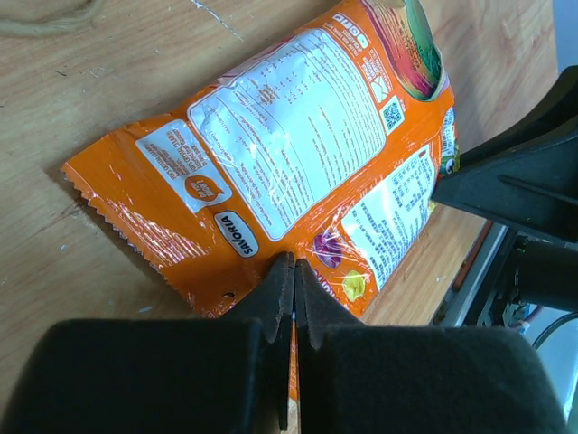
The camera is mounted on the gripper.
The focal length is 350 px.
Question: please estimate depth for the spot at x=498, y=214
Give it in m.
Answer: 0.198 m

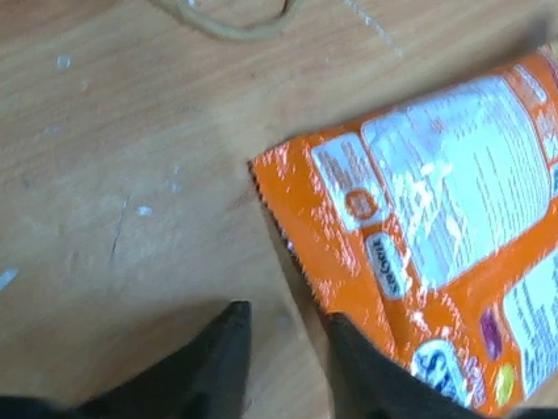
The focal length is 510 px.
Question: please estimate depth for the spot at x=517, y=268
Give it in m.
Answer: 0.183 m

